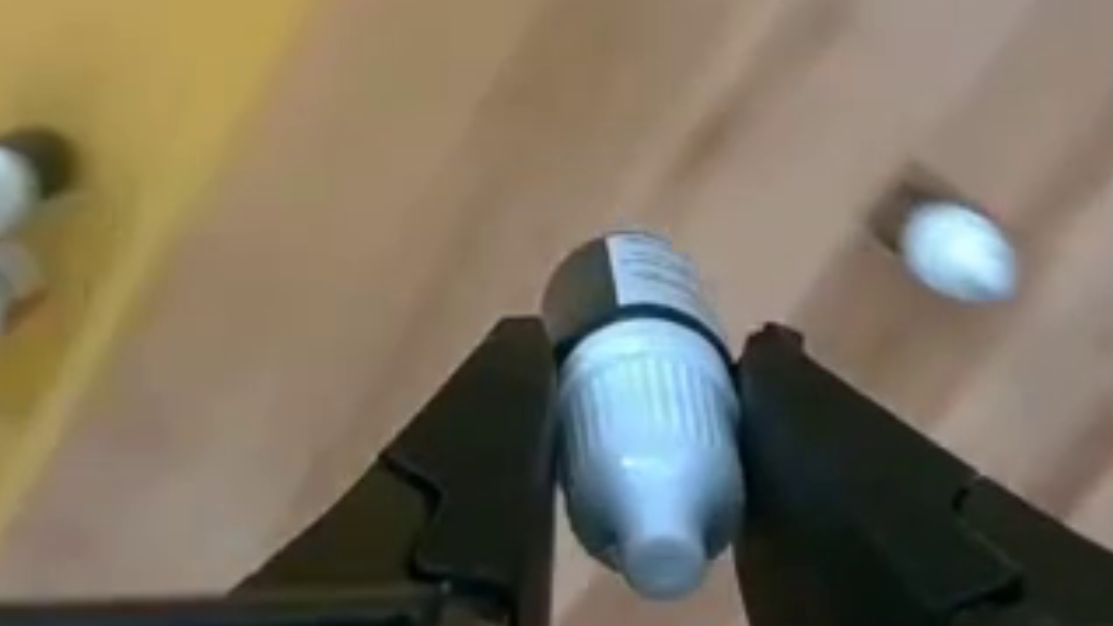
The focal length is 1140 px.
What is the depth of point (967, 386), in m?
0.268
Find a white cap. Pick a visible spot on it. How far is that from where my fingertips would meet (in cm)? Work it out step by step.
Where the fingertips would meet: at (674, 390), depth ≈ 11.0 cm
White cap: at (960, 257), depth ≈ 22.6 cm
Ahead = object depth - fingertip depth = 22.6 - 11.0 = 11.6 cm
Right of the fingertips ≈ 6.8 cm
Down from the fingertips ≈ -0.6 cm
Distance = √(ahead² + right² + down²) = √(11.6² + 6.8² + (-0.6)²) = 13.5 cm
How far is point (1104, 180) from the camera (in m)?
0.259
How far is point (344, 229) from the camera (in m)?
0.260
